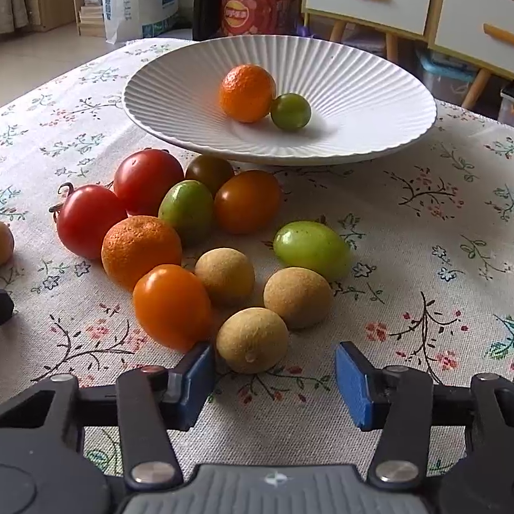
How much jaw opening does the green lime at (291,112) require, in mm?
I'd put it at 27 millimeters.

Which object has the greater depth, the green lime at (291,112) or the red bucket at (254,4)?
I think the red bucket.

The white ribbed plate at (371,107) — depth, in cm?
About 27.0 centimeters from the camera.

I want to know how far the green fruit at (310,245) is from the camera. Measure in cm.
Its depth is about 17.4 centimeters.

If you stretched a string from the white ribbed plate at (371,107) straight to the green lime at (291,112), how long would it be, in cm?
I'd say 5.8 centimeters.

